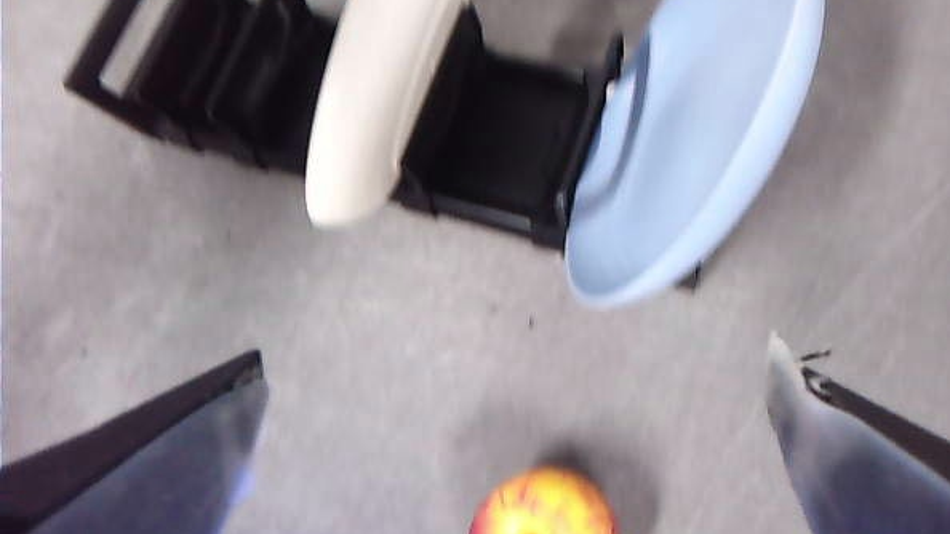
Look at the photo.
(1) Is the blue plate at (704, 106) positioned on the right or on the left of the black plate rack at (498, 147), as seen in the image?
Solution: right
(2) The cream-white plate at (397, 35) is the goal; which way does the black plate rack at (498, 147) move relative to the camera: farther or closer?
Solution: closer
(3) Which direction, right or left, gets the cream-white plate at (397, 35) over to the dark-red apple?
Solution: right
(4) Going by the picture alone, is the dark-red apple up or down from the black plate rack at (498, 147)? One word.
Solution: down
